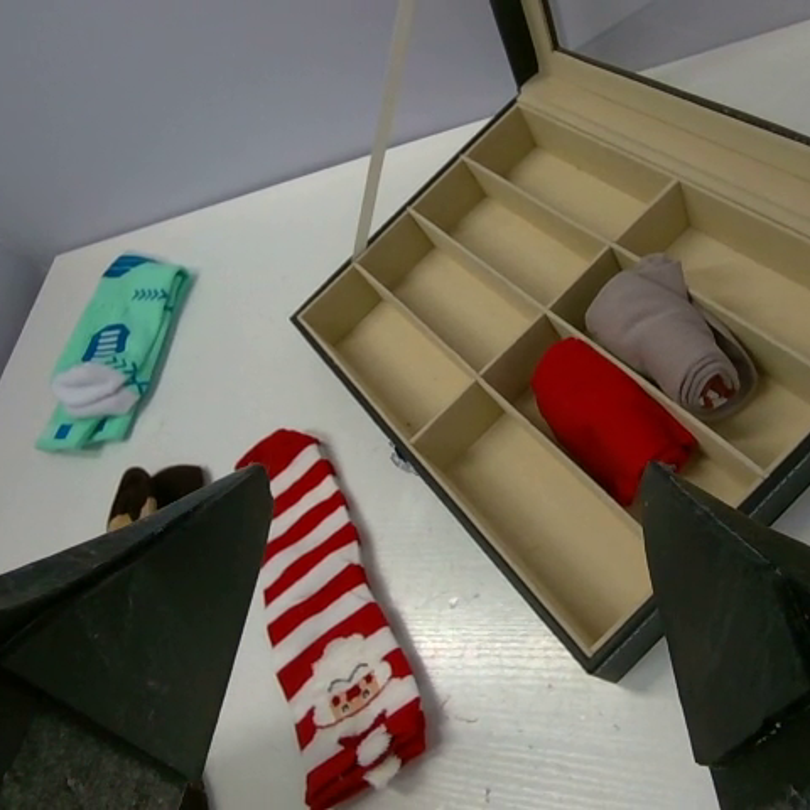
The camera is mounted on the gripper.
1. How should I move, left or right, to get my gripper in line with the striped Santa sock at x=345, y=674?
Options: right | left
left
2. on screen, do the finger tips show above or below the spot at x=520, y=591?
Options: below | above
above
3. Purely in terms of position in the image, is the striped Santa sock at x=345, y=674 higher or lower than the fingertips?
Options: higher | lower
lower
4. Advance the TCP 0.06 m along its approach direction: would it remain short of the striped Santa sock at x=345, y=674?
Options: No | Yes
No
